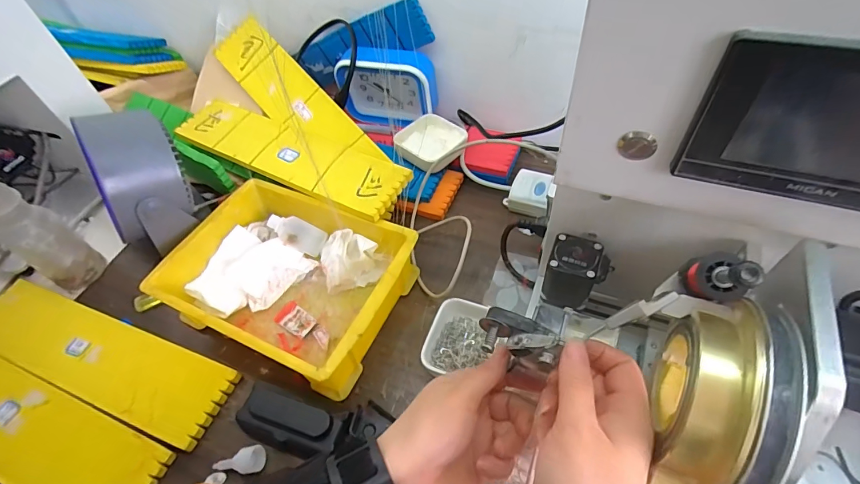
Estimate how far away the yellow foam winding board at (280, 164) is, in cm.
53.9
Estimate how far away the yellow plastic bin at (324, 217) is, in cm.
45.8
